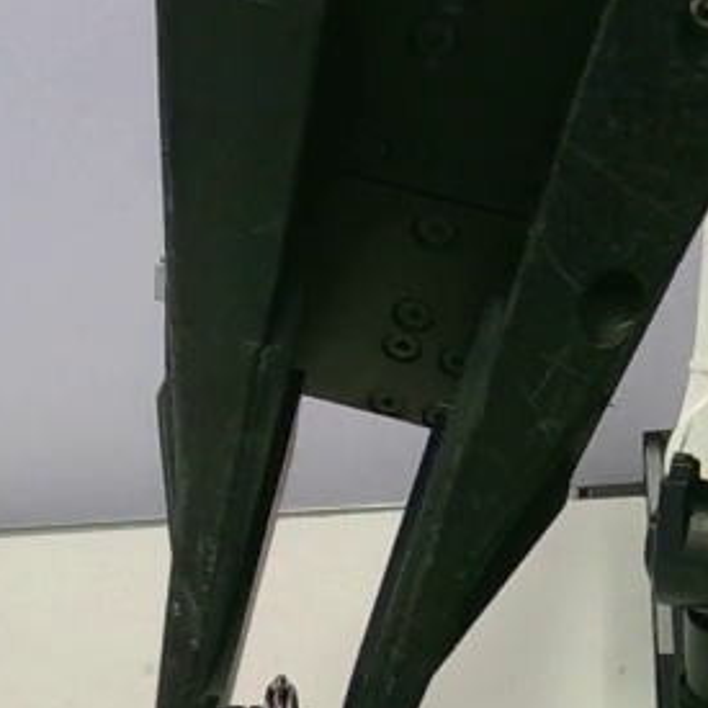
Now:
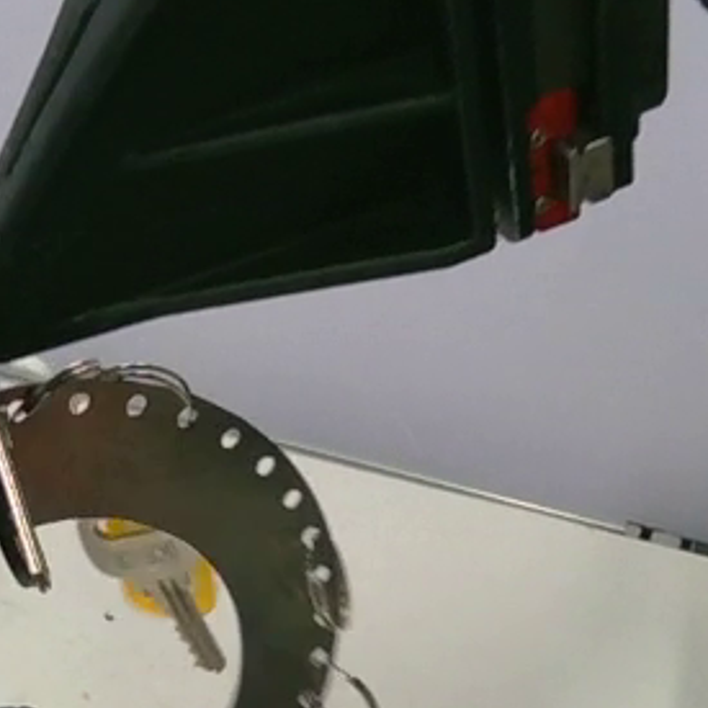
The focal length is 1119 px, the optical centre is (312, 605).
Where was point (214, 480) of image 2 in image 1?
moved
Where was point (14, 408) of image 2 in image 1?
moved
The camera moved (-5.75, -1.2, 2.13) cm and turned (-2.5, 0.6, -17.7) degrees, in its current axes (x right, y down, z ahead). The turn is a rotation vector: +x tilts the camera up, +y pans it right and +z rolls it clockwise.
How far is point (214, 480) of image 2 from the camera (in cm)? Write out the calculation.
Match in image 1: it moved, so can't triangulate
Depth ≈ 18.7 cm
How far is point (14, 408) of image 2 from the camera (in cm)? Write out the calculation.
Match in image 1: it moved, so can't triangulate
Depth ≈ 17.2 cm
